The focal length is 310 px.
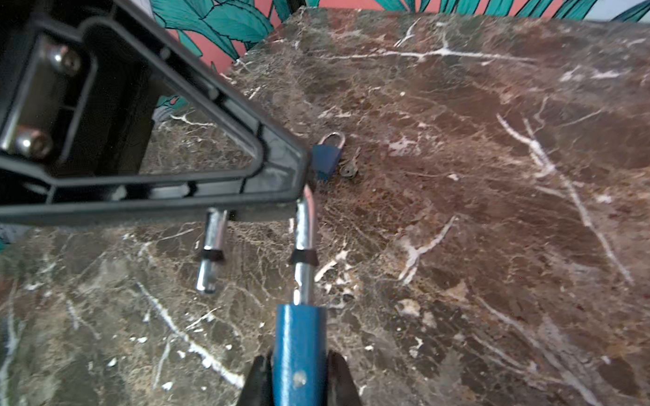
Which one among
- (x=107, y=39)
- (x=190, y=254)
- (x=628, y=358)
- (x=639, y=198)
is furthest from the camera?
(x=190, y=254)

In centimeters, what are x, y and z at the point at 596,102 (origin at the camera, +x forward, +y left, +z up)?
(30.5, -24.1, 8.6)

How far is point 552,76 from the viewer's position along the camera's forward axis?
0.337 meters

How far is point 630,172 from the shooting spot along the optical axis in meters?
0.260

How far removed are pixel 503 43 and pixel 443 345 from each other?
34.1 cm

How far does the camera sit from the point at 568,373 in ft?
0.651

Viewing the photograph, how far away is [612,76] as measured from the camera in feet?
1.043

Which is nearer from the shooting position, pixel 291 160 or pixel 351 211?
pixel 291 160

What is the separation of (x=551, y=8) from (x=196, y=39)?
0.551 meters

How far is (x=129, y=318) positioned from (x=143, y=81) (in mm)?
282

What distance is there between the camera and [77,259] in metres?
0.367

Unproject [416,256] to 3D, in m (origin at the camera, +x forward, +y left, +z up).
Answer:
(0.262, -0.071, -0.040)

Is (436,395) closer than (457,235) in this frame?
Yes

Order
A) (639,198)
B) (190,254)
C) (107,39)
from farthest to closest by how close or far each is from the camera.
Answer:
1. (190,254)
2. (639,198)
3. (107,39)

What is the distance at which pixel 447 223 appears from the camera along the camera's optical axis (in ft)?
0.892

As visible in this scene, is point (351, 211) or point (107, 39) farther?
point (351, 211)

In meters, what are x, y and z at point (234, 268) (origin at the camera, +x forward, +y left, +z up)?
(0.299, 0.088, -0.060)

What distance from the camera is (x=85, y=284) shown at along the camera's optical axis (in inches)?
13.36

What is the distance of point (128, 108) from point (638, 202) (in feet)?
1.053

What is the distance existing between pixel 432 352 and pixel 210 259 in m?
0.185

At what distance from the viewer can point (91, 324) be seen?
303mm

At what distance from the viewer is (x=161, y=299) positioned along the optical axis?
11.81 inches

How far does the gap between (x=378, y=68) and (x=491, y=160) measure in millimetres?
204
